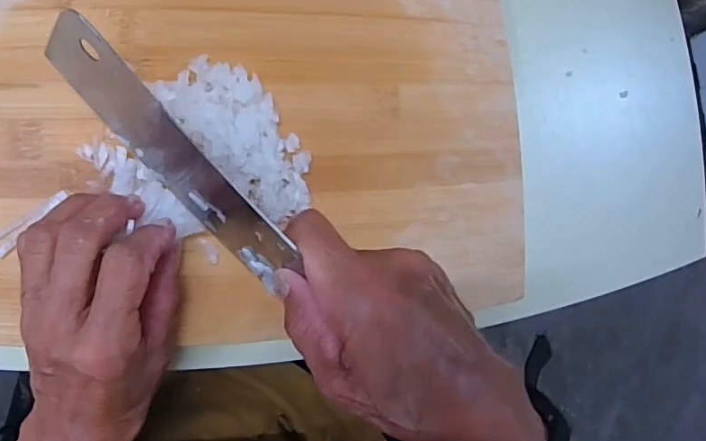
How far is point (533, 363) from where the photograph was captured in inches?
11.80

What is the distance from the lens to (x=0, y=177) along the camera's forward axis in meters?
0.23

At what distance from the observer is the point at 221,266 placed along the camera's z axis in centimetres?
27.7

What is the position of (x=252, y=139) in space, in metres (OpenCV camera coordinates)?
(-0.049, -0.040, 0.269)

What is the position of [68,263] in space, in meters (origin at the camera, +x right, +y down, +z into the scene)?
(-0.112, 0.020, 0.201)

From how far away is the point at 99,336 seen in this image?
0.20m

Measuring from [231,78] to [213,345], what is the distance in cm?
13.9

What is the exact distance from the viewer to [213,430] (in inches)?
14.76

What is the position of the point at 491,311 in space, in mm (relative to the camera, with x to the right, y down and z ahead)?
(91, 60, 350)

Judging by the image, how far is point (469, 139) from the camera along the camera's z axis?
0.34 meters

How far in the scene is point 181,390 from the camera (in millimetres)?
388

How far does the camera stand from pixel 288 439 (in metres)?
0.39

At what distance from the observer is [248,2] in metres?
0.28
